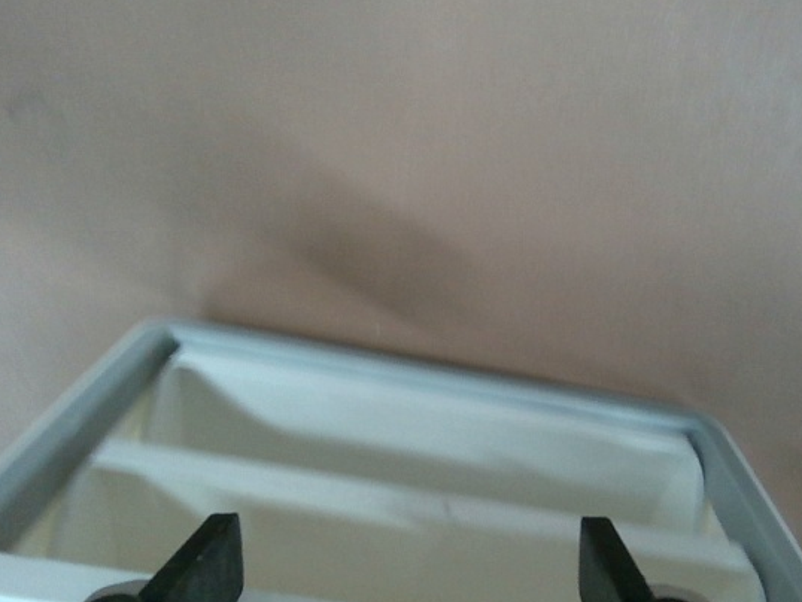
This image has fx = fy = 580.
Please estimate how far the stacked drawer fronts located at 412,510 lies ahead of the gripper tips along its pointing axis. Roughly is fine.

2 in

